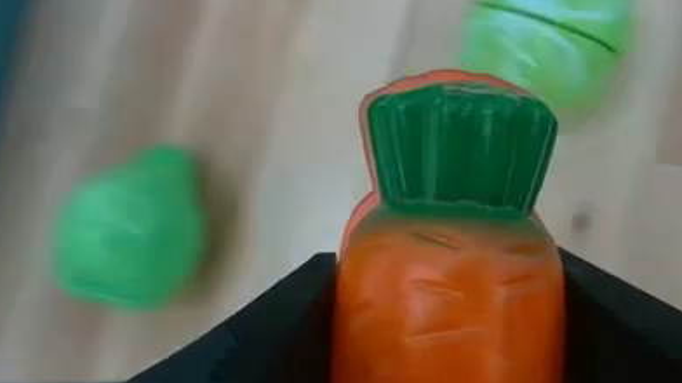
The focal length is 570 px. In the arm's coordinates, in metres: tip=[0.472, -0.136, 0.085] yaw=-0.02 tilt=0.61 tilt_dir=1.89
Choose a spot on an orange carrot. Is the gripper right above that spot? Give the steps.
Orange carrot: pixel (449, 328)
Going straight down, the gripper lands at: (435, 274)
Error right in the picture ≈ 0.005 m
Error up in the picture ≈ -0.009 m
Picture right, in the arm's axes = (cos(yaw), sin(yaw)) = (cos(-0.02), sin(-0.02)) = (1.000, -0.020)
Picture up, in the arm's axes = (-sin(yaw), cos(yaw)) = (0.020, 1.000)
Move = error right · picture right + error up · picture up = 0.005 · (1.000, -0.020) + (-0.009) · (0.020, 1.000) = (0.005, -0.009) m
Target = tip + move = (0.472, -0.136) + (0.005, -0.009) = (0.477, -0.145) m
Length of the move = √(0.005² + (-0.009)²) = 0.010 m
Lined up (within 0.02 m)? 0.010 < 0.02, so yes
